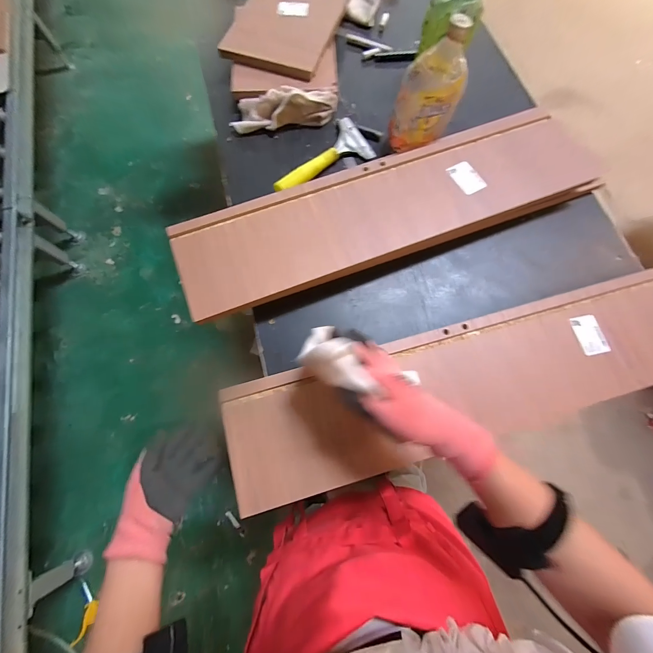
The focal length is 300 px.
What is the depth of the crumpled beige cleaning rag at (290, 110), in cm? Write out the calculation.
Opposite edges: (229, 123), (335, 111)
Physical span ≈ 20.9 cm
Apparent span = sqrt((335 - 229)^2 + (123 - 111)^2) = 107 px
Depth = focal length * physical span / apparent span = 300 * 20.9 / 107 = 58.6 cm
